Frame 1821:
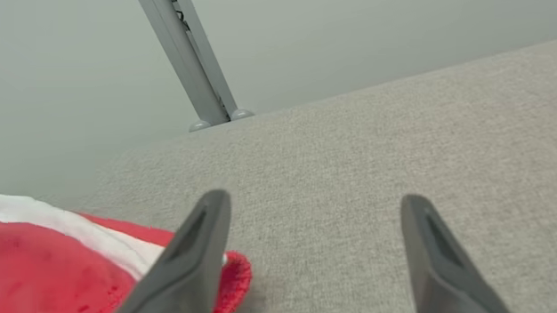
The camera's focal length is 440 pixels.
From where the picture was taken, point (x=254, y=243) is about 0.22 m away.
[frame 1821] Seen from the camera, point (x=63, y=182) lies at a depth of 0.38 m.
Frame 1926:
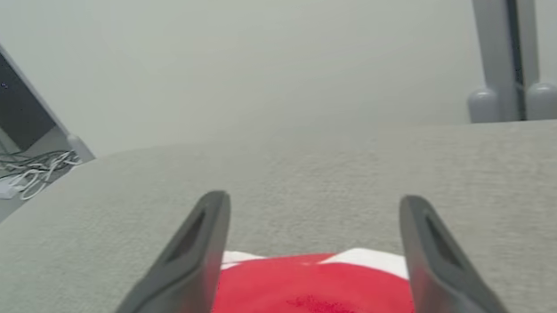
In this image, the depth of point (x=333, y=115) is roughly 0.69 m.
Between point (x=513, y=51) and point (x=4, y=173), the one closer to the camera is point (x=513, y=51).
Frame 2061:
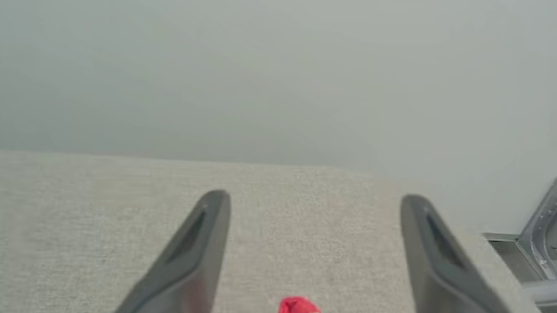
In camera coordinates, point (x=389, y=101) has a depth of 0.64 m.
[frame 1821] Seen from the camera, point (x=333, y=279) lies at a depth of 0.18 m.
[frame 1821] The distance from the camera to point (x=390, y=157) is 0.25 m.
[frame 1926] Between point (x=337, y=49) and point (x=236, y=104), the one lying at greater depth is point (x=236, y=104).
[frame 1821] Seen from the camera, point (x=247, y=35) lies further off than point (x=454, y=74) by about 0.29 m.
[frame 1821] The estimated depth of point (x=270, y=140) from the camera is 0.32 m.
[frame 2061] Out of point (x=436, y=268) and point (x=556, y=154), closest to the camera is point (x=436, y=268).
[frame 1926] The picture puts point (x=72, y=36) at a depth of 0.87 m.
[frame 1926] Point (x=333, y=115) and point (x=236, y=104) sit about 0.19 m from each other.
